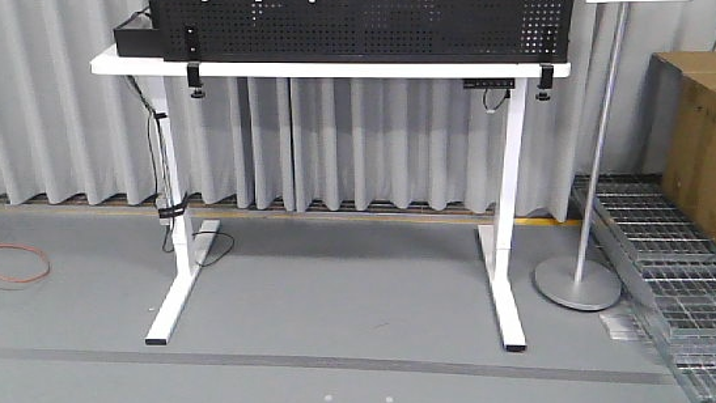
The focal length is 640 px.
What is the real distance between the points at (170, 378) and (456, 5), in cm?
124.4
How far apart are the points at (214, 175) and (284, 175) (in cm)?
29.2
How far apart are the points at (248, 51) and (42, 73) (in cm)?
128.7
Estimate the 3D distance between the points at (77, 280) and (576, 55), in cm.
187.1
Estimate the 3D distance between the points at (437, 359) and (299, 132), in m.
0.98
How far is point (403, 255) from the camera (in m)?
2.32
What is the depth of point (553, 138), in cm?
243.9
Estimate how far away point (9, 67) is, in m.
2.45
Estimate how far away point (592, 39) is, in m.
2.27
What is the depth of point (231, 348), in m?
1.96
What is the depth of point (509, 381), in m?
1.77
